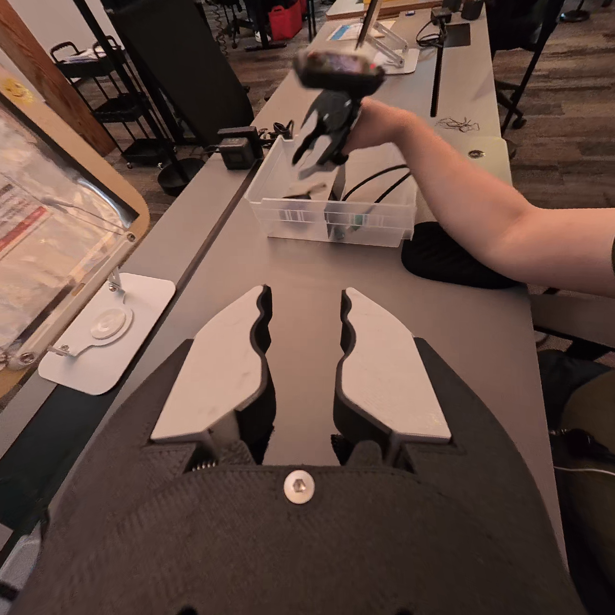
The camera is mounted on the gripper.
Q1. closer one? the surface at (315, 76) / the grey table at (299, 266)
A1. surface at (315, 76)

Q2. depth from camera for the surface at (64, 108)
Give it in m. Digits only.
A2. 2.122

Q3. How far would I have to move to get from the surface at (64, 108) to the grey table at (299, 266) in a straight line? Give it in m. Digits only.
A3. 3.006

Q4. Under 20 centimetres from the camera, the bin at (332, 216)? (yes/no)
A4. No

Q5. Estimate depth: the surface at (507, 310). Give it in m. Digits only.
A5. 0.389

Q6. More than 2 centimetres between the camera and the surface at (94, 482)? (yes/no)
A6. Yes

